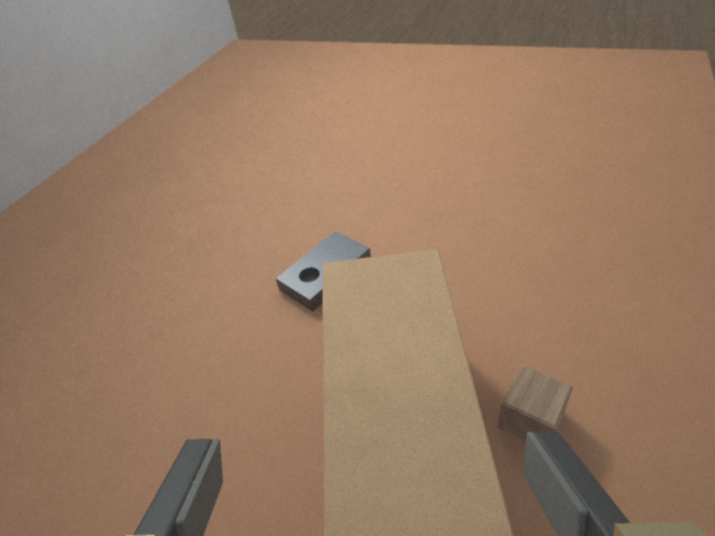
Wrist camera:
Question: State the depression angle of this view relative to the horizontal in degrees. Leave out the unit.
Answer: 44

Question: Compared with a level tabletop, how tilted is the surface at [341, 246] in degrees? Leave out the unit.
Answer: 0

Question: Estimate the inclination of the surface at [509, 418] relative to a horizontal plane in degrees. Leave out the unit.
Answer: 90

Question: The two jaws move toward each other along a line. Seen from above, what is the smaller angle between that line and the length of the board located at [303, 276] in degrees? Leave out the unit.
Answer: 47

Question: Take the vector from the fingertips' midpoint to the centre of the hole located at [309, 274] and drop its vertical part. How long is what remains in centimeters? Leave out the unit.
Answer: 21.5

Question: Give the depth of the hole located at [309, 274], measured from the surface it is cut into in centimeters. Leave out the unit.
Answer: 0.9

